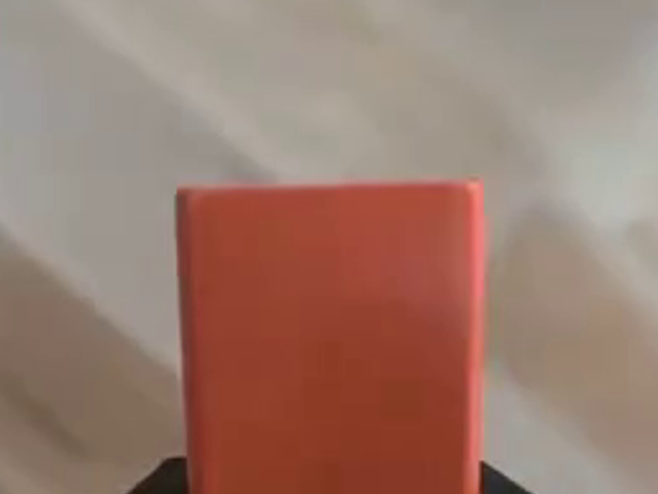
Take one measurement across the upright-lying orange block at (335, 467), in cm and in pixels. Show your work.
Physical size ≈ 2.7 cm
Edges: (193, 471), (477, 465)
Size in the image = √((477 − 193)² + (471 − 465)²) = 284 px
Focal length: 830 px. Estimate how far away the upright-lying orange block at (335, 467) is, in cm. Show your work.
Depth = focal length × physical size / size in the image = 830 × 2.7 / 284 = 7.9 cm
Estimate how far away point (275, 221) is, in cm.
7.6
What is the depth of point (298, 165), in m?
0.18
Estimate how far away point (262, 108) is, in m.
0.17
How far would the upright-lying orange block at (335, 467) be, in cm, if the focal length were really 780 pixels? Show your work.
Depth = focal length × physical size / size in the image = 780 × 2.7 / 284 = 7.4 cm
